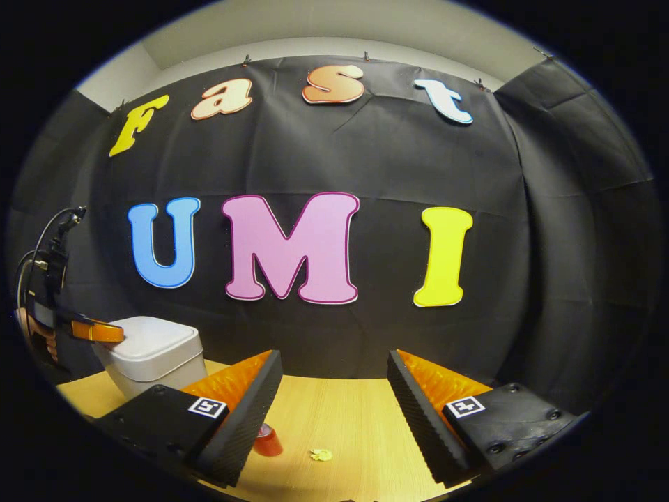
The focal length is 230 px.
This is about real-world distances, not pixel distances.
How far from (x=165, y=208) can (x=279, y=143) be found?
1.364 ft

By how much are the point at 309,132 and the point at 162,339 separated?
2.183ft

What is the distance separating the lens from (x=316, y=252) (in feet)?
1.795

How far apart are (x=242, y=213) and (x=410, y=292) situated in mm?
505

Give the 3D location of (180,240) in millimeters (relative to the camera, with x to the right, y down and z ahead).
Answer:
(-451, -37, 538)

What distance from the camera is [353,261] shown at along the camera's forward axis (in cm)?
55.3

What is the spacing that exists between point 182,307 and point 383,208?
69.8 cm

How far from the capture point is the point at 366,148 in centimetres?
54.6

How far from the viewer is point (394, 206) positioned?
0.546 meters

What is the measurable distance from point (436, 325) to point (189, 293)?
762 mm

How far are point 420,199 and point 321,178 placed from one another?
268 millimetres

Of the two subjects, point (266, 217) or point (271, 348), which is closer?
point (266, 217)

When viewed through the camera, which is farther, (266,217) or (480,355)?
(480,355)

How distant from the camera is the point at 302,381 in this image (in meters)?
0.592

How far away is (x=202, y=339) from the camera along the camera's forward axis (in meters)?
0.589

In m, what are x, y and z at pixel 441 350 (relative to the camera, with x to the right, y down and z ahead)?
(0.349, 0.359, 0.588)

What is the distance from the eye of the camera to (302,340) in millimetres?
586

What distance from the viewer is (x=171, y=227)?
0.534 metres

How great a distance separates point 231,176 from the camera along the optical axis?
0.535 m

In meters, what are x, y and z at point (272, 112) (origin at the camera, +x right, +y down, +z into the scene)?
(-0.187, -0.489, 0.540)
